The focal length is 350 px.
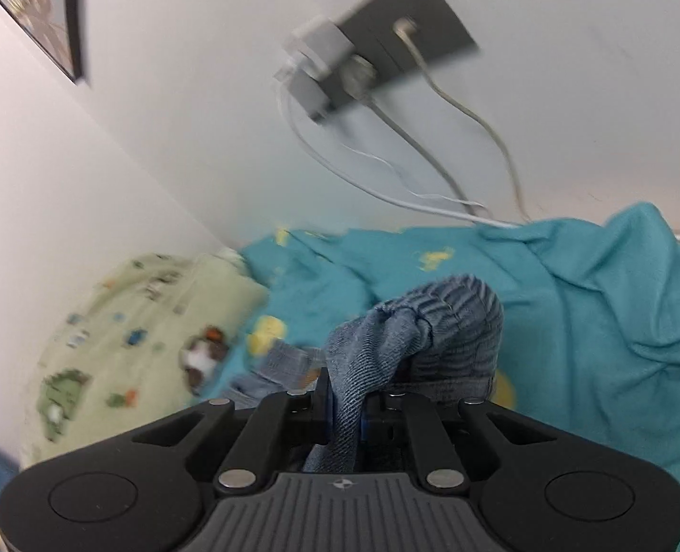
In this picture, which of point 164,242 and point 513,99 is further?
point 164,242

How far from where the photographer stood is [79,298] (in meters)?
0.965

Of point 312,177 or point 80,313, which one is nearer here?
point 312,177

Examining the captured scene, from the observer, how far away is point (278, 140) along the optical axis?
49.4 cm

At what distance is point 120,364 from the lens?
23.35 inches

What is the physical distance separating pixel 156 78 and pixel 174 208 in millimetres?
696

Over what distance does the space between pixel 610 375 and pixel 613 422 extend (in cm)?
3.0

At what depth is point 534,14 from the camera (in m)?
0.165

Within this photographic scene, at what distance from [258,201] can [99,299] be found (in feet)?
1.968

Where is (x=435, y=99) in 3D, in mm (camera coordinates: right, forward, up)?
(85, 285, 161)

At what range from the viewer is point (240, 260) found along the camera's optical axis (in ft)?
2.439

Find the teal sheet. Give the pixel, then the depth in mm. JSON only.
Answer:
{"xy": [605, 337], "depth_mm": 180}

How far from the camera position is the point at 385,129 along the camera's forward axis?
1.168ft

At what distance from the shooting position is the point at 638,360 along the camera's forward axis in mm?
151

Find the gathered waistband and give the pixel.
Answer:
(453, 307)

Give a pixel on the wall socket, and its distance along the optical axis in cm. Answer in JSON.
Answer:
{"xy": [391, 60], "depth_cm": 27.5}

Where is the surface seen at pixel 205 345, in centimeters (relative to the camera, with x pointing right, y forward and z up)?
(-20.4, 50.3, -10.4)

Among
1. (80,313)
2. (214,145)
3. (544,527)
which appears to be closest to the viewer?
(544,527)

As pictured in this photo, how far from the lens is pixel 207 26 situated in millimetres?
344

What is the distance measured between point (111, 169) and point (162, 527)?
1.301 m
